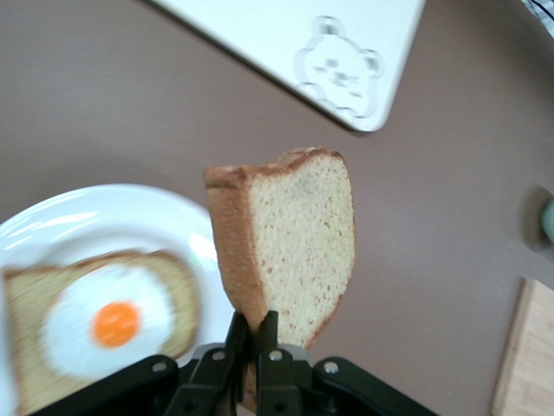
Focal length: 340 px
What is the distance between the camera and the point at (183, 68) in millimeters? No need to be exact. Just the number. 321
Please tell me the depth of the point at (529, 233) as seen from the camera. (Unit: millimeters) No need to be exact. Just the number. 590
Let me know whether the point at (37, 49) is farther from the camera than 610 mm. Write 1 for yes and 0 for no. 0
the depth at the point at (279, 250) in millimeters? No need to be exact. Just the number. 154
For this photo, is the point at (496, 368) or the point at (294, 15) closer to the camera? point at (294, 15)
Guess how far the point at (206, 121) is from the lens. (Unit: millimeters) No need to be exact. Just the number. 332
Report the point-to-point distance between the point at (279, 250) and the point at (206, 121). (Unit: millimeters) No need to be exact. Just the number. 219
